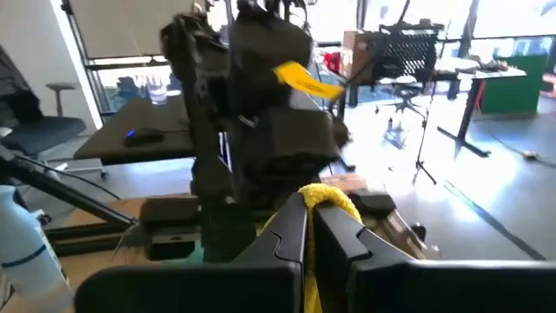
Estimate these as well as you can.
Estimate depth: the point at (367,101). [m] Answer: Its depth is about 3.73 meters.
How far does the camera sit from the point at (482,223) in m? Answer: About 1.89 meters from the camera.
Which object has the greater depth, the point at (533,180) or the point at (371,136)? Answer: I'd go with the point at (371,136).
